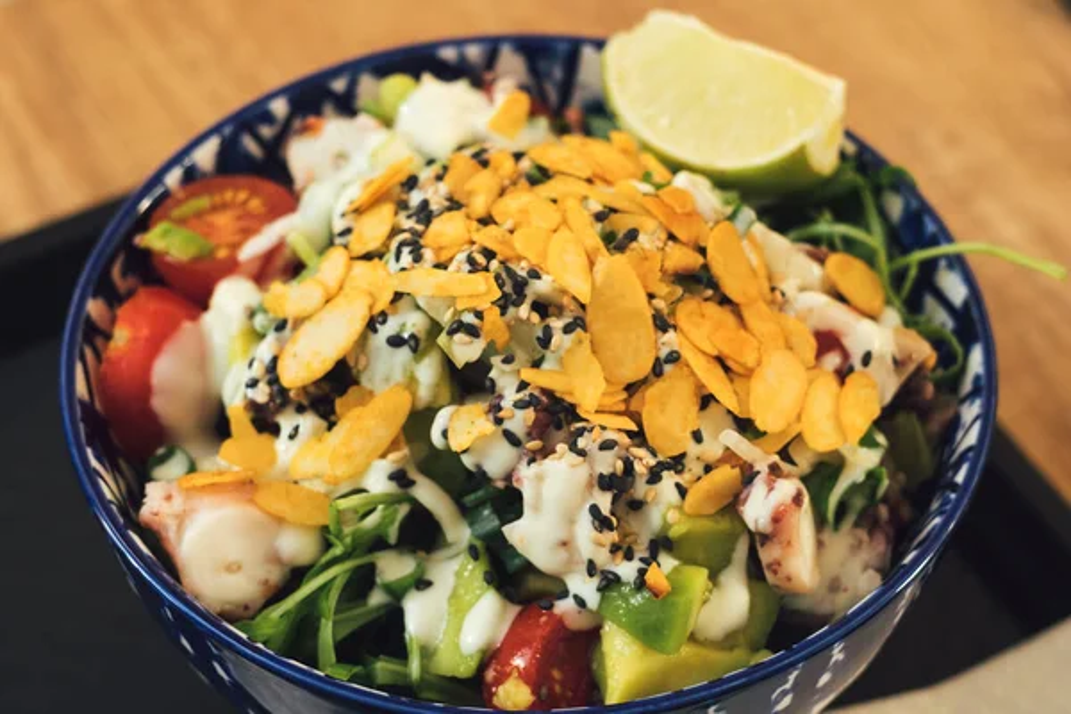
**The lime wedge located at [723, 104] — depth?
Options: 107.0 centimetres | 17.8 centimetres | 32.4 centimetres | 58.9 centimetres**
32.4 centimetres

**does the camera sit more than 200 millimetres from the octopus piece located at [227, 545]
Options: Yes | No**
Yes

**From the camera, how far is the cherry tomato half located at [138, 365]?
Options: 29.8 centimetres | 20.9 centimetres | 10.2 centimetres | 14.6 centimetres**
29.8 centimetres

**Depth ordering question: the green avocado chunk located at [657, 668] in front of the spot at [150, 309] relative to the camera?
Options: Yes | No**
Yes

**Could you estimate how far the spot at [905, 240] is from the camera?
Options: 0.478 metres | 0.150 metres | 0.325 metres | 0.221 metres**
0.325 metres

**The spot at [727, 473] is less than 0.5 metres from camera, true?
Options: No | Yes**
Yes

